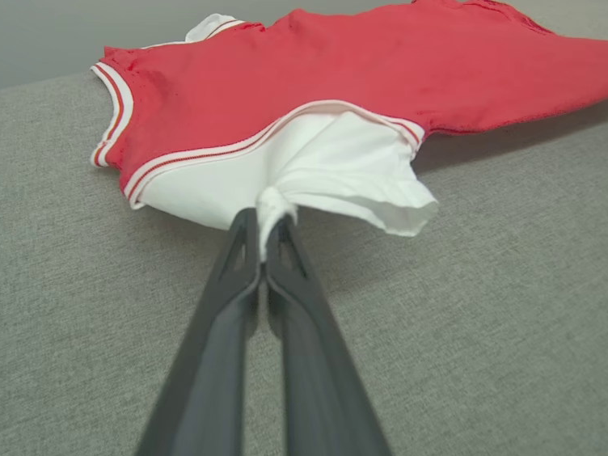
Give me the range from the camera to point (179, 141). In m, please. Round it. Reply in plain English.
The estimated depth of point (179, 141) from the camera is 0.21m.
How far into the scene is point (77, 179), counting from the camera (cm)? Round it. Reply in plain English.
Along the camera's viewing axis, point (77, 179) is 23cm out.
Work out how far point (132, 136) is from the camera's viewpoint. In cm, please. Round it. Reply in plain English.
The z-distance from the camera to point (132, 136) is 23cm.
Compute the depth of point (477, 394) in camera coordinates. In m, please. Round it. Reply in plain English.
Relative to the camera, point (477, 394) sits at a depth of 0.18m.
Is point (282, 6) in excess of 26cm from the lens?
Yep.
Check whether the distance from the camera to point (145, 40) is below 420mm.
Nope.
